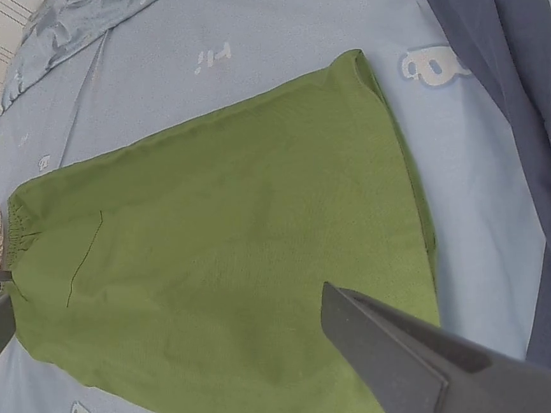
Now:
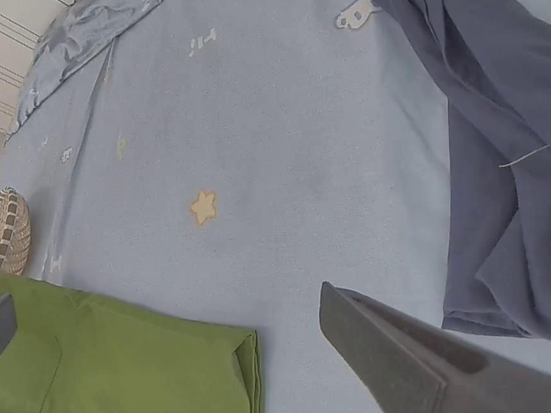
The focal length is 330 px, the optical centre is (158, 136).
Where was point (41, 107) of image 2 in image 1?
[25, 95]
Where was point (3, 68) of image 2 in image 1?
out of view
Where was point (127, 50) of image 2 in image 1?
[120, 48]
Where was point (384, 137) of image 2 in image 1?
[450, 271]
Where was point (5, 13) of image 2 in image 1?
out of view
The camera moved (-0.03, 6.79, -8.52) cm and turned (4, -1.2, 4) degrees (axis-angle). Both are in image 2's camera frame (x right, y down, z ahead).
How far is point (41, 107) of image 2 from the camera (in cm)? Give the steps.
In image 1: (25, 95)
Lens distortion: too large to triangulate
Depth: about 111.0 cm
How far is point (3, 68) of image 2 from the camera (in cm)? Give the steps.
In image 1: out of view, so can't triangulate
Depth: about 182.5 cm
